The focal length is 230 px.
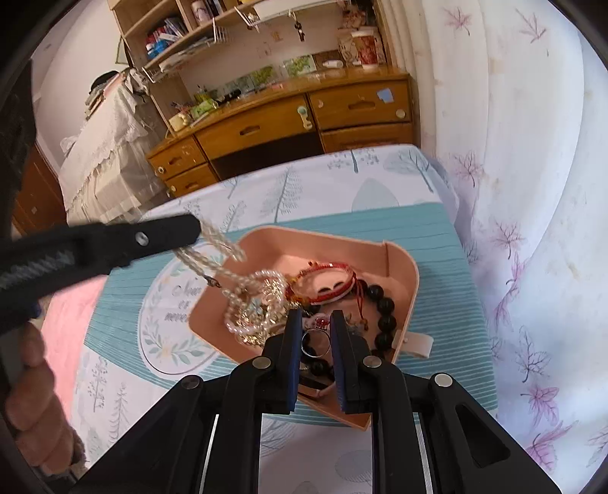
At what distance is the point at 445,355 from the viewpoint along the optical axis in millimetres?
156

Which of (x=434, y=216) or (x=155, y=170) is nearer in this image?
(x=434, y=216)

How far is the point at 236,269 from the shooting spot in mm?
234

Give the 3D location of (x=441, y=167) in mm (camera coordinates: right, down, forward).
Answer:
(276, -203, 423)

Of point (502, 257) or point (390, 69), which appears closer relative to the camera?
point (502, 257)

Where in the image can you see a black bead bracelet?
(384, 308)

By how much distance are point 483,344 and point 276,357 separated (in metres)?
0.172

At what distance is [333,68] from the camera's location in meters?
0.851

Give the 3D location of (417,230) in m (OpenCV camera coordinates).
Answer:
(0.113, -0.034, 0.238)

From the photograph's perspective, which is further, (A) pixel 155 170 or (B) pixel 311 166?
(A) pixel 155 170

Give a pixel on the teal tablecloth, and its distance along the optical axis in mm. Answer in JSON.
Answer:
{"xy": [437, 228], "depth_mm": 231}

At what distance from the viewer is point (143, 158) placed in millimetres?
922

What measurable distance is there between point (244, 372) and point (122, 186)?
4.437 feet

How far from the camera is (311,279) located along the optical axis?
0.236 meters

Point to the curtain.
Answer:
(532, 190)

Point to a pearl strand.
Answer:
[236,323]

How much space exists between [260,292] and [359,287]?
10.3 cm

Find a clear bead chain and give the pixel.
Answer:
(231, 277)

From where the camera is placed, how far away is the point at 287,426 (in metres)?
0.155

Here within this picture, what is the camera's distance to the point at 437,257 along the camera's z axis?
210 mm

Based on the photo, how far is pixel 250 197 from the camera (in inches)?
14.53

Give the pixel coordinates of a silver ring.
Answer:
[314,344]

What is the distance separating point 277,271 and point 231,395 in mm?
198
